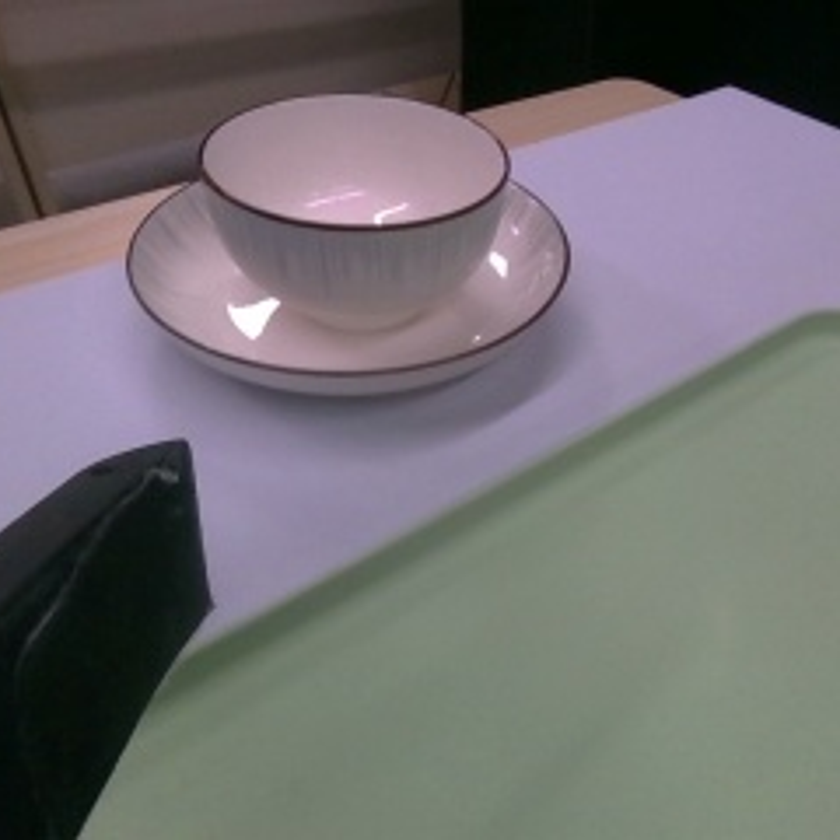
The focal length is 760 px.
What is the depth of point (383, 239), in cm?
24.8
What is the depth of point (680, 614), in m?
0.225
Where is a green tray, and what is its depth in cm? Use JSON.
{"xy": [621, 659], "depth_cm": 21.3}
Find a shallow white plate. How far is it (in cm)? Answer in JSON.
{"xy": [204, 302], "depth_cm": 31.9}
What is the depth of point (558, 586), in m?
0.229
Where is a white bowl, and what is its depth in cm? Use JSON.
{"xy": [351, 180], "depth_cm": 32.8}
